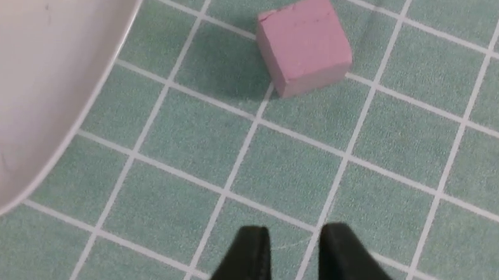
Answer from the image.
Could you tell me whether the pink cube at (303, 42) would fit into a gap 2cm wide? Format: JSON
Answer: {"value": false}
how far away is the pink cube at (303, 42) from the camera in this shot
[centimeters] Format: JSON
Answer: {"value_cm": 26.6}
